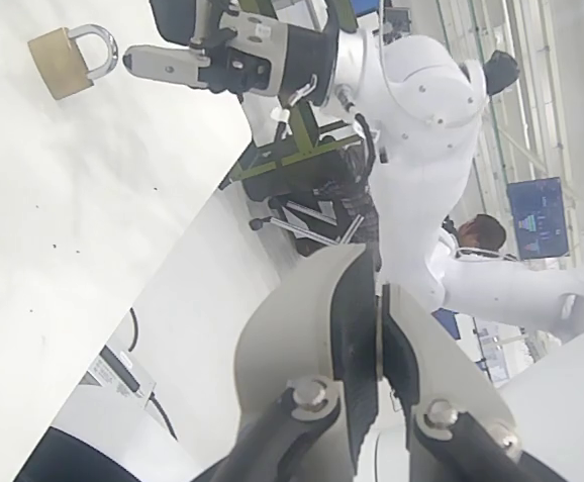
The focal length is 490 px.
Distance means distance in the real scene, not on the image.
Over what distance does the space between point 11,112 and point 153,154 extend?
0.566 feet

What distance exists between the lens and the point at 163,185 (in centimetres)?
53.9

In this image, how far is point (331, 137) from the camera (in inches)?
86.21

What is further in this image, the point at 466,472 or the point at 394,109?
the point at 394,109

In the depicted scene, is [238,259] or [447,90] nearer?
[447,90]

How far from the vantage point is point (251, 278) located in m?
2.258

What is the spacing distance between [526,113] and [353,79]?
5.058 meters

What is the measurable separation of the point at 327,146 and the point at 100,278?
1.758 m

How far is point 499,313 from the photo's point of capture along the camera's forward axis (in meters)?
0.617

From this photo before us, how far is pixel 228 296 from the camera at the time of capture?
2.006m

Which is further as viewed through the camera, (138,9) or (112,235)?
(138,9)

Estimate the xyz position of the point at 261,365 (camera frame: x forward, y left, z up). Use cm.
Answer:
(10.5, 0.7, -2.7)

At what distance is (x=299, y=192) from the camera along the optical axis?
2.581 meters

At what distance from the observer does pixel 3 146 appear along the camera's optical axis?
0.360m

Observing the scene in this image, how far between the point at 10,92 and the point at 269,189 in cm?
201.3

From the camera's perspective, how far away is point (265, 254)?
2.498 m

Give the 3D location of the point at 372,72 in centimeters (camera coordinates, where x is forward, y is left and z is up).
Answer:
(40.3, -6.5, 13.8)

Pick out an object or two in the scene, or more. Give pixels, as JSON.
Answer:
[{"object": "key", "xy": [383, 339]}]
